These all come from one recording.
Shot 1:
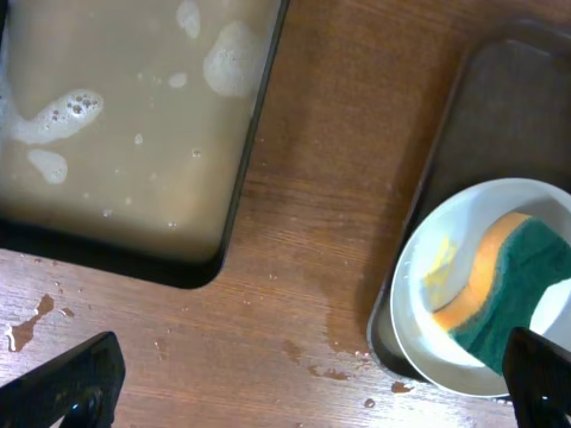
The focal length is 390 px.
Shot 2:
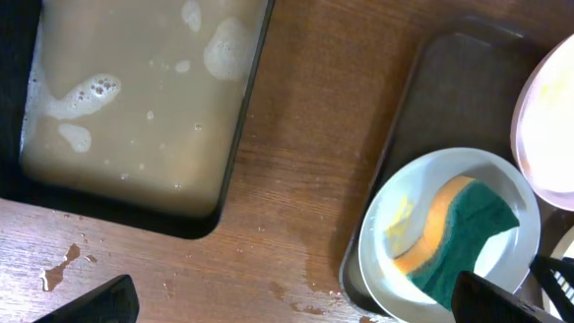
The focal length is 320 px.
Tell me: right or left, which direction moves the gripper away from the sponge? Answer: Left
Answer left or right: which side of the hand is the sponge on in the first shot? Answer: Right
